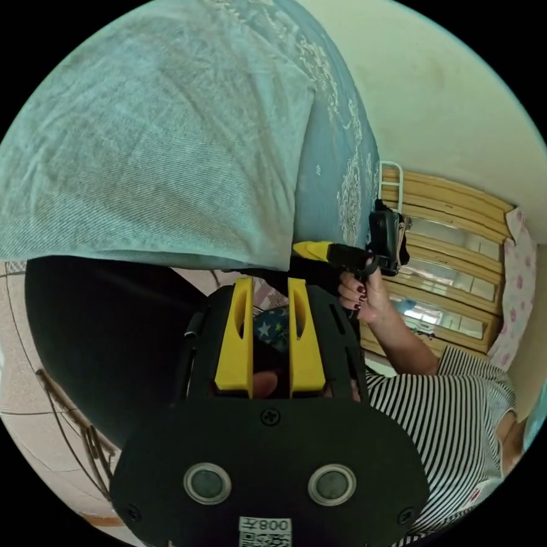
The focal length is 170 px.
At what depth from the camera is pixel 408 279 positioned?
5.379 feet

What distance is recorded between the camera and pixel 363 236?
1052 mm

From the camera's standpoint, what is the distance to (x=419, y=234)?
4.919 feet

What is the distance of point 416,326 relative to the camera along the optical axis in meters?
1.615

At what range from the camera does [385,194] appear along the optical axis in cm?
161.5

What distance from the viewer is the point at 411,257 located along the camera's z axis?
158.7 cm
